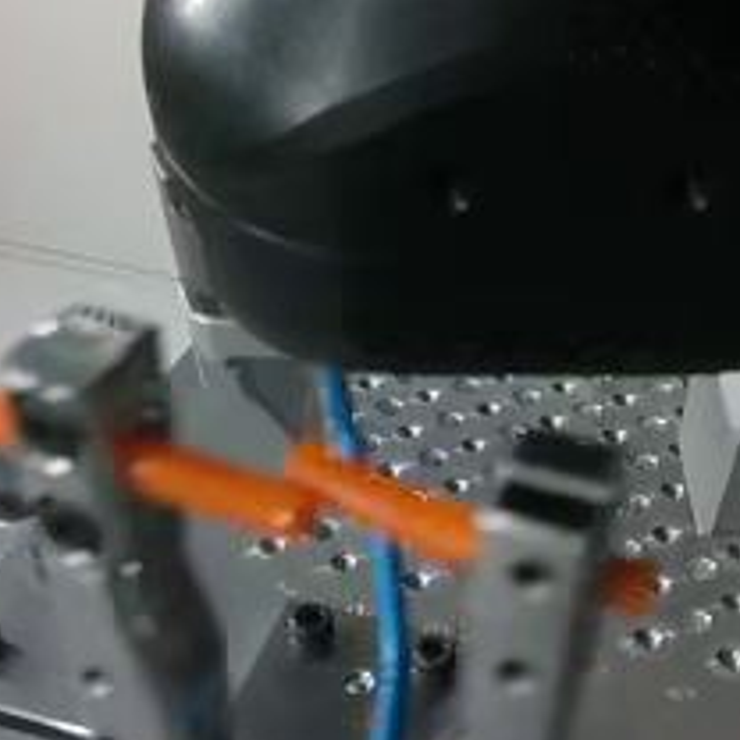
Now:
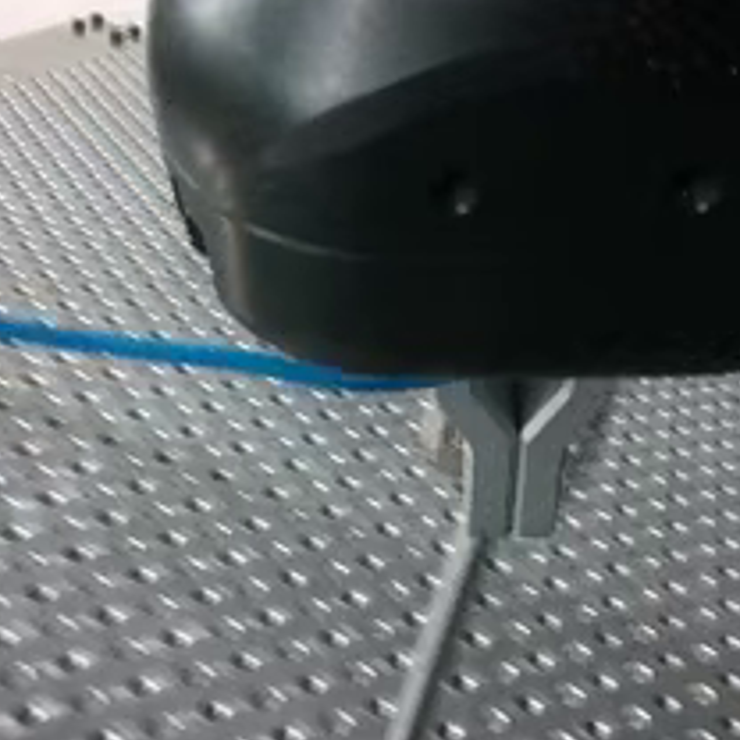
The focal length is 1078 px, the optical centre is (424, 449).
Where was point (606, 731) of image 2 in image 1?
out of view
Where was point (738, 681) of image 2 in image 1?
out of view
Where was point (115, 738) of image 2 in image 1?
out of view
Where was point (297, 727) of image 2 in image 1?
out of view
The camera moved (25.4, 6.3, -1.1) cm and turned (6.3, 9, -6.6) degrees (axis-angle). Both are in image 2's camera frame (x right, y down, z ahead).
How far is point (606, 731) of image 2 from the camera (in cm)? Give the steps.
In image 1: out of view, so can't triangulate
Estimated depth ≈ 31.3 cm
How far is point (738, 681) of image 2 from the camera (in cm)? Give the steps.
In image 1: out of view, so can't triangulate
Estimated depth ≈ 34.5 cm
